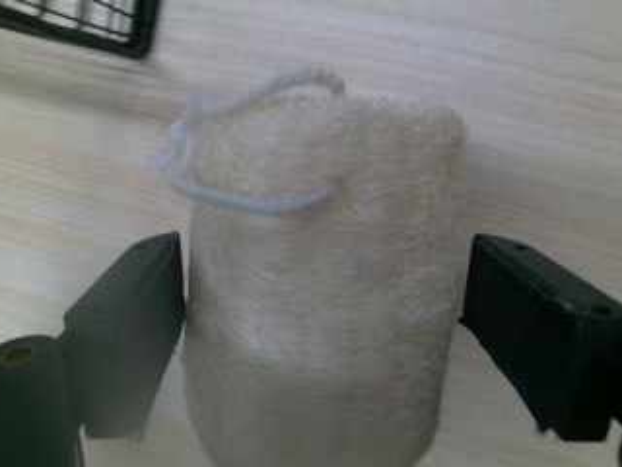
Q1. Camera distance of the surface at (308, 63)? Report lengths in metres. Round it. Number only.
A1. 0.12

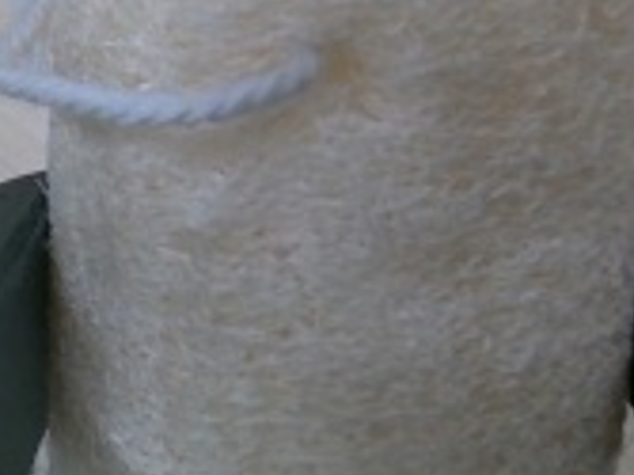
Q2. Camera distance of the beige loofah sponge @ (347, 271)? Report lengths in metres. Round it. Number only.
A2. 0.07

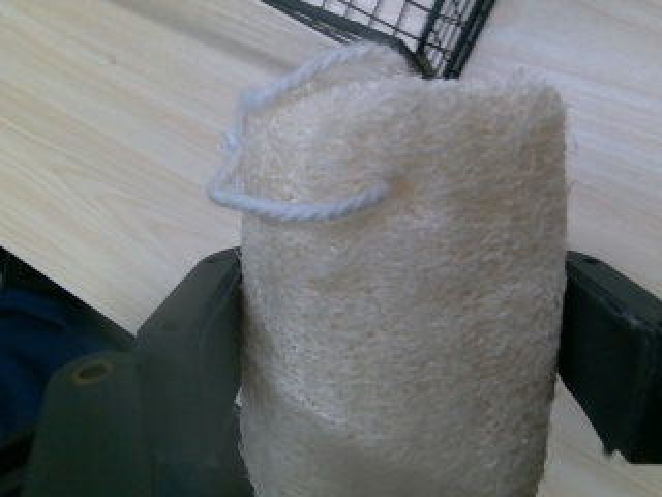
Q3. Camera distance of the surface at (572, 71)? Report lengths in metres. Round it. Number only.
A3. 0.18

